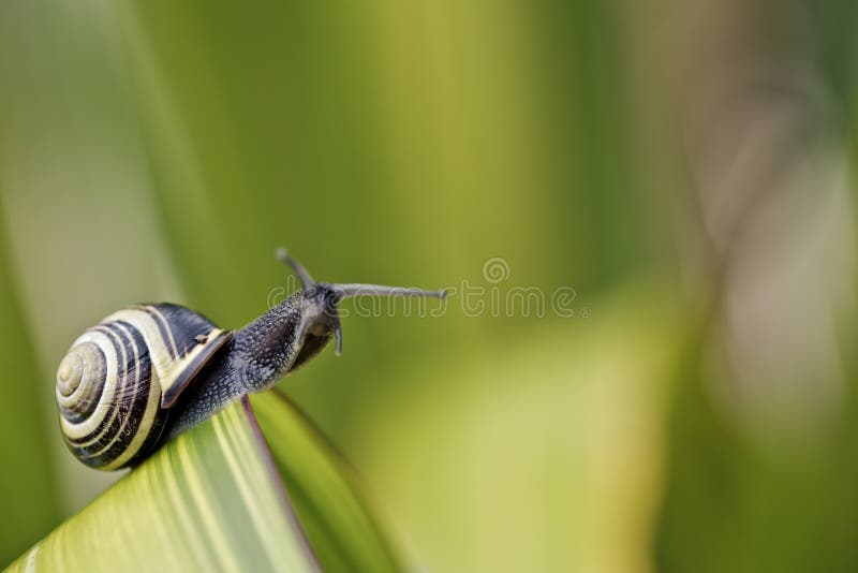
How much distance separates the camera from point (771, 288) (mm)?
In this image, the depth of point (771, 288) is roughly 115 mm.

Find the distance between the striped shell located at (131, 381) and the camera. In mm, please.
Relative to the camera, the striped shell located at (131, 381) sits at a depth of 112 mm.

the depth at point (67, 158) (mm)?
In this image, the depth of point (67, 158) is roughly 133 mm.

